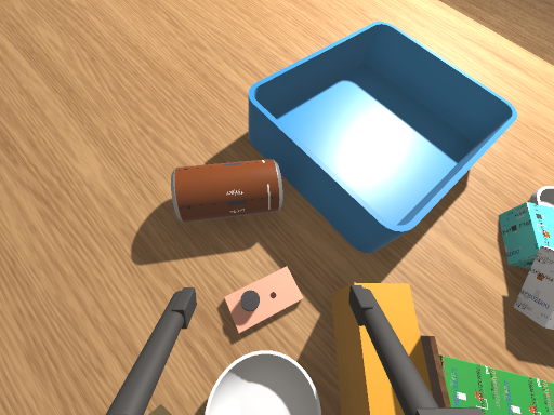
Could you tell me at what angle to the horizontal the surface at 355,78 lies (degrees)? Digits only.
0

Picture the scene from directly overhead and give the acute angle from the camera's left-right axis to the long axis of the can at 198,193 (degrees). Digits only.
10

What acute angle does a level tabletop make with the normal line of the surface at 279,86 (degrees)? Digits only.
0

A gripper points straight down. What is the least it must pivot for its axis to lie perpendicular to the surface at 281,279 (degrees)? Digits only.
0

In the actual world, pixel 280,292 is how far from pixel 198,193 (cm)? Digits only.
14

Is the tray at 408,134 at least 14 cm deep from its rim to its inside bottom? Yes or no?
no

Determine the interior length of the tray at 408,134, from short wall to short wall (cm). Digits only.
28

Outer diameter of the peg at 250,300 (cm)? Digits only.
2

